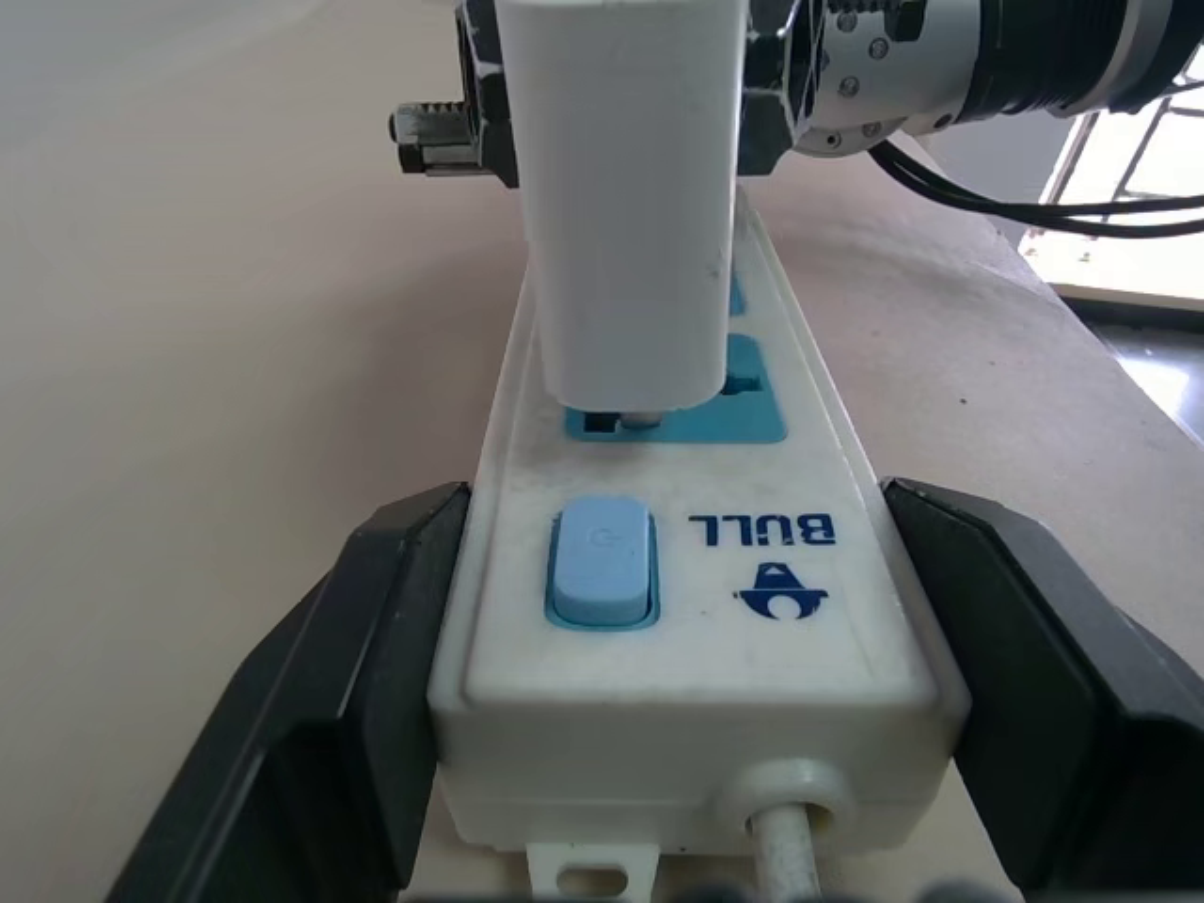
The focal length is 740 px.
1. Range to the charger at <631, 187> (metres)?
roughly 0.074 metres
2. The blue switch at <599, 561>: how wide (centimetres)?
roughly 1.2 centimetres
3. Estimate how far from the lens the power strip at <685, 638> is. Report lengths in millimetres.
roughly 80 millimetres
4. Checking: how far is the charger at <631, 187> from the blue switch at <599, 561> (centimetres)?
roughly 4.1 centimetres
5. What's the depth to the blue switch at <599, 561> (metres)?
roughly 0.085 metres
